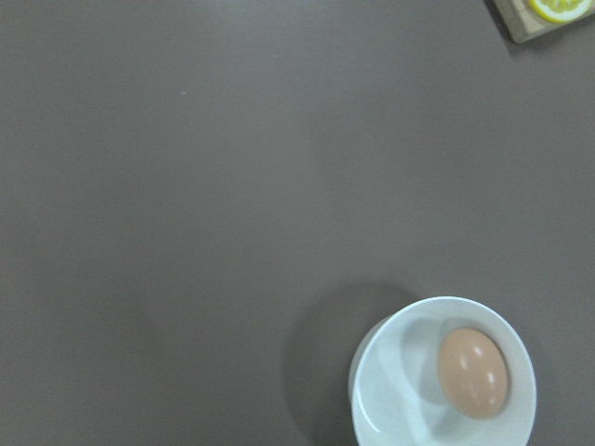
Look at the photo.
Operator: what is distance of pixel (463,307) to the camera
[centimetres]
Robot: 30.1 centimetres
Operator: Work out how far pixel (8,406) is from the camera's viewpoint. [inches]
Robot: 9.6 inches
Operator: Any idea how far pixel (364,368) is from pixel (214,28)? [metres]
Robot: 0.254 metres
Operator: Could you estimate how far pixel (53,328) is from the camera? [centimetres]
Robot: 25.4 centimetres
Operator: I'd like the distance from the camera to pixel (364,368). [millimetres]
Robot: 294 millimetres
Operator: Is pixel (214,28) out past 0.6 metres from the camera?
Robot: no
